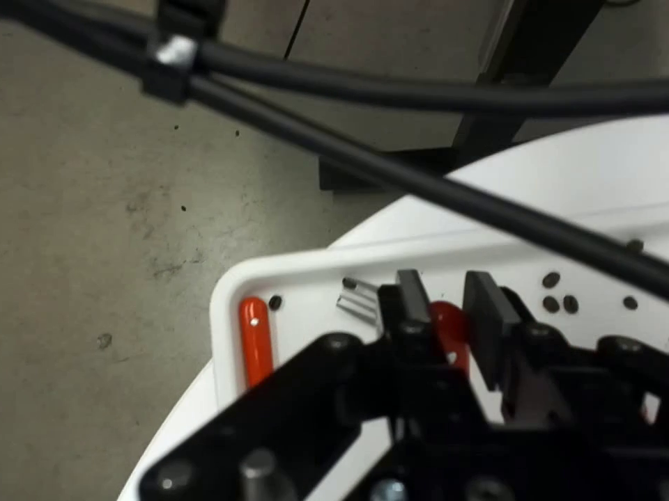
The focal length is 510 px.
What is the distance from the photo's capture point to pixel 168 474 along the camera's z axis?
8.3 cm

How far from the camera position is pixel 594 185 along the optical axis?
1.117ft

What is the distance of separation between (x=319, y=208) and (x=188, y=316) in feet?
1.19

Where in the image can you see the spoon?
(451, 327)

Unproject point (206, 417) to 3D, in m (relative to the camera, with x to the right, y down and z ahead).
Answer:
(-0.079, 0.104, 0.319)

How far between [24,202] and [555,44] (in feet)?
3.69

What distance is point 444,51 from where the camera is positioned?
116.0 cm

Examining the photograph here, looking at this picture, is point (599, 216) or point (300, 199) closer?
point (599, 216)

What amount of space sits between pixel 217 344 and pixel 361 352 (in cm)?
20.7

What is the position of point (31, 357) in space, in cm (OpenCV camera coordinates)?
(-64.4, 22.8, 110.4)

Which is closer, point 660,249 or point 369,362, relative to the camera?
point 369,362

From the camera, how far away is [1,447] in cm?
107.7

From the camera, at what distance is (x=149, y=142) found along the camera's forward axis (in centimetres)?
117.3

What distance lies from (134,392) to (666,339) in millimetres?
1011

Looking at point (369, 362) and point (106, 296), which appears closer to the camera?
point (369, 362)

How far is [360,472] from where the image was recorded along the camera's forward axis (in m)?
0.31

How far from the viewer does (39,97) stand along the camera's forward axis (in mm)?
1217

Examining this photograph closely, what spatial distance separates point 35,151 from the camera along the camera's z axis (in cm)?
119.1
